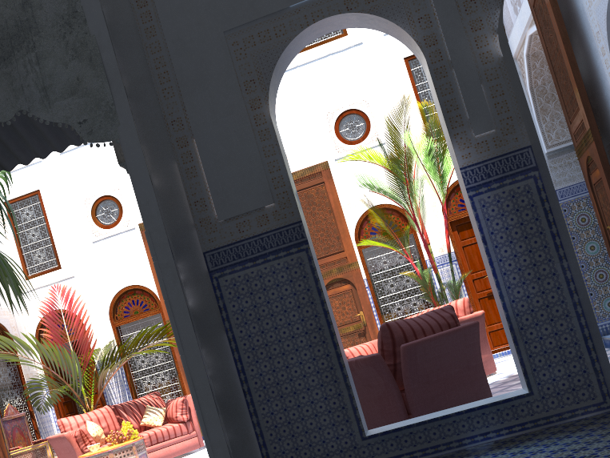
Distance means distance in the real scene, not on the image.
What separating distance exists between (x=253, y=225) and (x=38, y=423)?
5.76 metres

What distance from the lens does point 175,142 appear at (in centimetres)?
315

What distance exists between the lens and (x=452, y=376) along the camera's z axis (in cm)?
362

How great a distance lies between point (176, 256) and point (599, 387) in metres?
1.84

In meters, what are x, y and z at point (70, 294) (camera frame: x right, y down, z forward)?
(-2.72, 0.75, 8.02)

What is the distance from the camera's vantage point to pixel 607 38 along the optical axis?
384 centimetres

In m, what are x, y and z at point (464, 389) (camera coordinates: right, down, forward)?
(0.84, 0.84, 3.64)

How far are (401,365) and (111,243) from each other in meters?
5.34

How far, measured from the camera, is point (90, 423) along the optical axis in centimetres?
632

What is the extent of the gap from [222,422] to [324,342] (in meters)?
0.57

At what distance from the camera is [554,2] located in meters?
4.19

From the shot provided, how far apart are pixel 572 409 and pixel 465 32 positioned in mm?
1587

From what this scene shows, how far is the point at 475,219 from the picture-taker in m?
2.77

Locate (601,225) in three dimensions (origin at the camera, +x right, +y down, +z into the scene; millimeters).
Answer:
(1849, -14, 4477)

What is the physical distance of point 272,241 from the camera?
303 centimetres

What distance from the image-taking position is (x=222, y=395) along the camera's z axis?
2.99 m

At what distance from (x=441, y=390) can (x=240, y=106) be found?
1.73 m

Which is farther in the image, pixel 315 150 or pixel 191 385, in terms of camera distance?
pixel 315 150

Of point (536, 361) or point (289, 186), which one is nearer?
point (536, 361)

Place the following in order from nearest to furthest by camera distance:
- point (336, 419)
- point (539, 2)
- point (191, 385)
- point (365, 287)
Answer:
point (191, 385)
point (336, 419)
point (539, 2)
point (365, 287)

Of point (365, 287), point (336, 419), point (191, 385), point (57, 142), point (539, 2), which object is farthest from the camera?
point (365, 287)

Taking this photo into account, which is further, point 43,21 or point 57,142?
point 57,142

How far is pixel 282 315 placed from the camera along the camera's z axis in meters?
2.98
